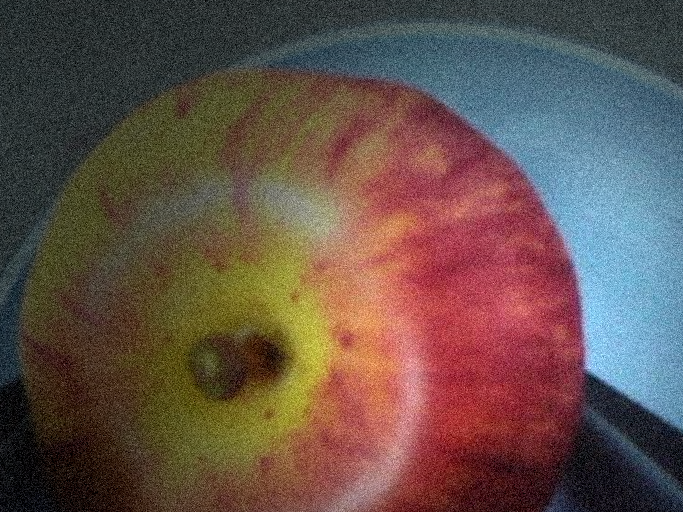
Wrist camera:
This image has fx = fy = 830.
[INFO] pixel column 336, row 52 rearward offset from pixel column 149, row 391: 3.8 inches.
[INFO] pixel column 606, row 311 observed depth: 7.9 inches.
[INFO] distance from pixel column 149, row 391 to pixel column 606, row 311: 5.2 inches.
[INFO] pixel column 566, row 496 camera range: 4.7 inches.
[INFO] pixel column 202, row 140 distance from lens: 4.0 inches.
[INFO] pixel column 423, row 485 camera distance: 3.8 inches.
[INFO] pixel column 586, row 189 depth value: 8.2 inches.
